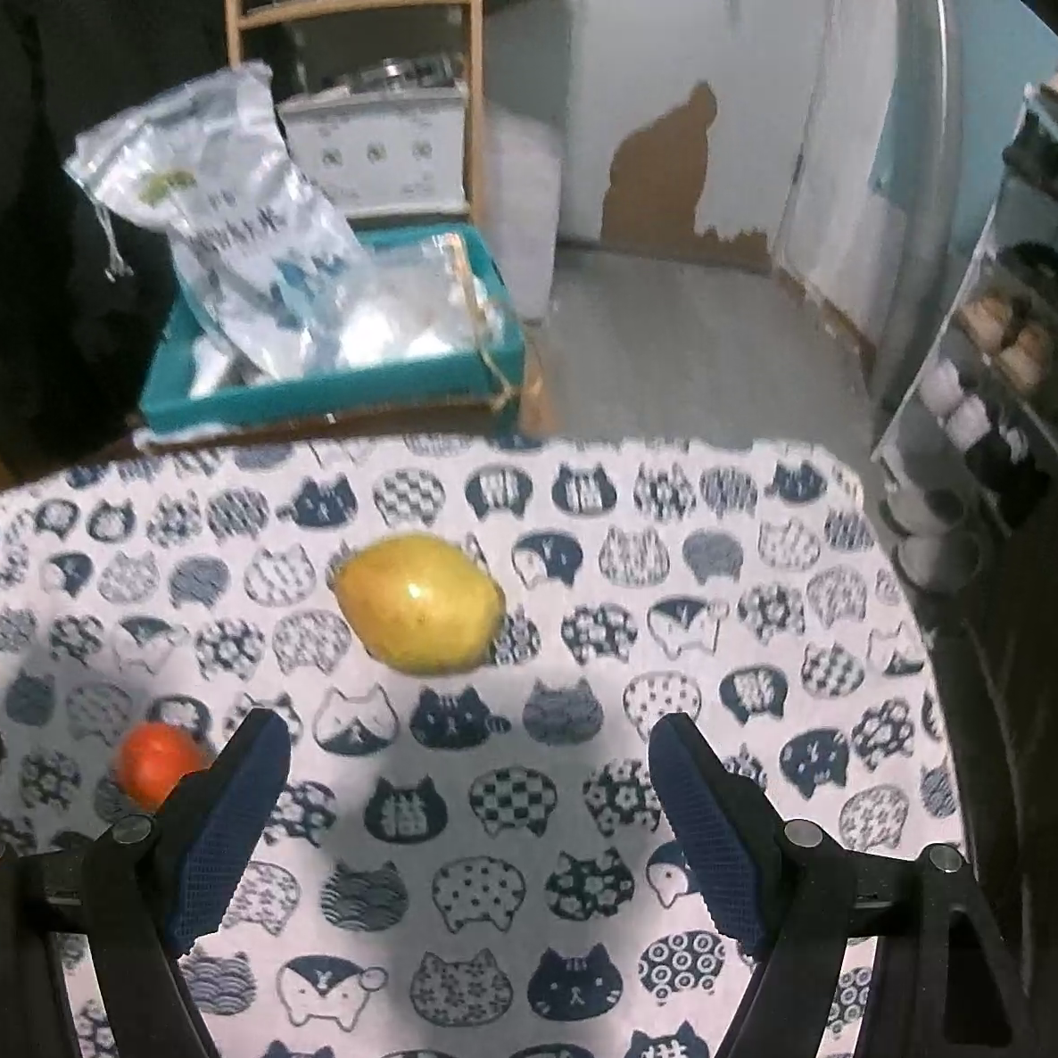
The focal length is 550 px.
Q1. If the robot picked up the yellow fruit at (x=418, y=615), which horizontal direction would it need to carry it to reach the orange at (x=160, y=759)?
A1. left

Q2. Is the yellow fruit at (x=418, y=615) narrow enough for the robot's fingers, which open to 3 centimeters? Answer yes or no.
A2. no

